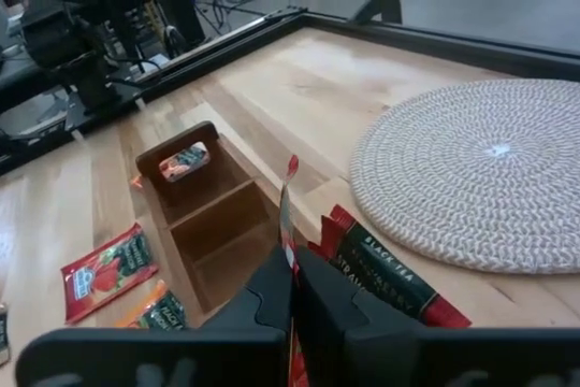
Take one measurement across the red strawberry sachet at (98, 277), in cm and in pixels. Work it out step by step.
Actual span ≈ 7.2 cm
Opposite edges: (66, 297), (147, 248)
Apparent span = √((147 - 66)² + (297 - 248)²) = 95 px
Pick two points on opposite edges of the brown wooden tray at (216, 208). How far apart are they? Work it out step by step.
Actual span ≈ 7.8 cm
Opposite edges: (162, 243), (273, 186)
Apparent span = √((273 - 162)² + (243 - 186)²) = 125 px
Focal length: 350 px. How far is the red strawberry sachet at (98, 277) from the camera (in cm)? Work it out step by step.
Distance from the camera = focal length × actual span / apparent span = 350 × 7.2 / 95 = 26.5 cm
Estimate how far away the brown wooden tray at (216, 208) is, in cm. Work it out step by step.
Distance from the camera = focal length × actual span / apparent span = 350 × 7.8 / 125 = 21.8 cm
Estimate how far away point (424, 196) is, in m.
0.23
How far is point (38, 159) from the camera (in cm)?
53.2
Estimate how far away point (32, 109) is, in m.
0.87
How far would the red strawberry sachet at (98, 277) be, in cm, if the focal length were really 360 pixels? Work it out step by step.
Distance from the camera = focal length × actual span / apparent span = 360 × 7.2 / 95 = 27.3 cm
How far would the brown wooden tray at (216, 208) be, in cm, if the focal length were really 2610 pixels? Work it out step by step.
Distance from the camera = focal length × actual span / apparent span = 2610 × 7.8 / 125 = 162.9 cm
